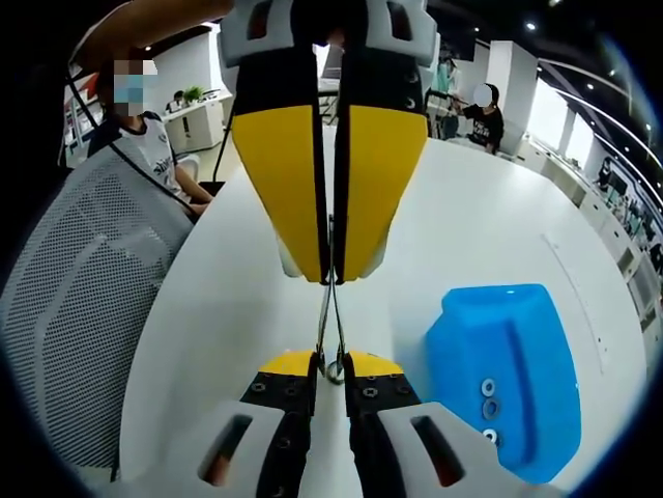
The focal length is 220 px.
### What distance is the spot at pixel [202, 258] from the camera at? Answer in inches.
approximately 8.0 in

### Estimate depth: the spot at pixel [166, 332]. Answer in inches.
approximately 5.6 in

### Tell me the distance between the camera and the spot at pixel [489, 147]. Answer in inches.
approximately 57.6 in

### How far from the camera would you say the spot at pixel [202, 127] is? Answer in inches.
approximately 93.9 in

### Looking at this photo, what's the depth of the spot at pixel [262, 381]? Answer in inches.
approximately 2.9 in

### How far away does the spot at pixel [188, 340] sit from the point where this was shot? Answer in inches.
approximately 5.6 in

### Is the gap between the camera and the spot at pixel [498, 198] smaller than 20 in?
yes

